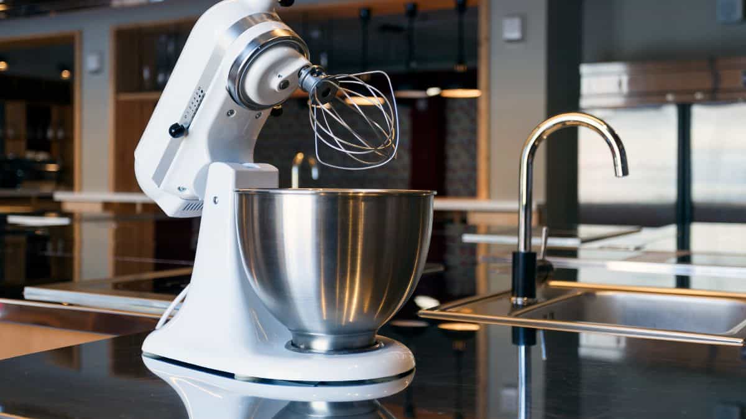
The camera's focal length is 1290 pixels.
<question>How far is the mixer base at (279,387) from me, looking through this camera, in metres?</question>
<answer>1.409</answer>
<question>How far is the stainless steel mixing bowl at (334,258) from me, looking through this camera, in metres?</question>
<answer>1.387</answer>
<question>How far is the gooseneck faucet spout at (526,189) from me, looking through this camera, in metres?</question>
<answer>1.987</answer>
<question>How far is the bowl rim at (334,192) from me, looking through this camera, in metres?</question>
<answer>1.377</answer>
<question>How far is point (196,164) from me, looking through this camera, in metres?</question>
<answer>1.604</answer>
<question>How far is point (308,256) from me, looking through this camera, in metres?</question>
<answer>1.388</answer>
